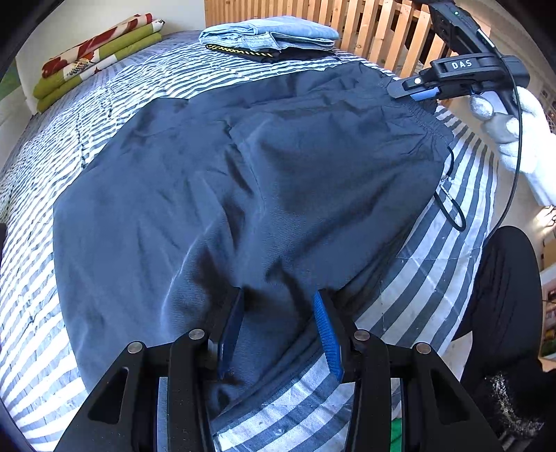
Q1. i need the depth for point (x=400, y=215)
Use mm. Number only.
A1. 142

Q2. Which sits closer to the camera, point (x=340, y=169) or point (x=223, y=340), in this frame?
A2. point (x=223, y=340)

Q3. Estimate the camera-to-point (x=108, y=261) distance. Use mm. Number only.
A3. 119

